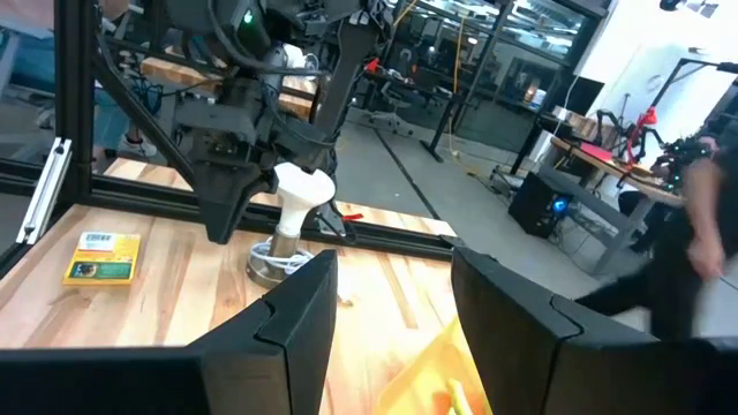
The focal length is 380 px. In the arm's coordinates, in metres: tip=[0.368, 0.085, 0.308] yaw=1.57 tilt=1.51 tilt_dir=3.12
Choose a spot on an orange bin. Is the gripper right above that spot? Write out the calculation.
Orange bin: pixel (416, 393)
Spot straight below the gripper: below the image
Offset right in the image ≈ 0.146 m
Offset up in the image ≈ 0.241 m
Image right, in the arm's axes = (cos(yaw), sin(yaw)) = (cos(1.57), sin(1.57)) = (0.001, 1.000)
Image up, in the arm's axes = (-sin(yaw), cos(yaw)) = (-1.000, 0.001)
Move = offset right · image right + offset up · image up = 0.146 · (0.001, 1.000) + 0.241 · (-1.000, 0.001) = (-0.241, 0.146) m
Goal = tip + move = (0.368, 0.085) + (-0.241, 0.146) = (0.127, 0.231) m
Distance to move = √((-0.241)² + 0.146²) = 0.282 m
Lined up (within 0.02 m)? 0.282 ≥ 0.02, so no
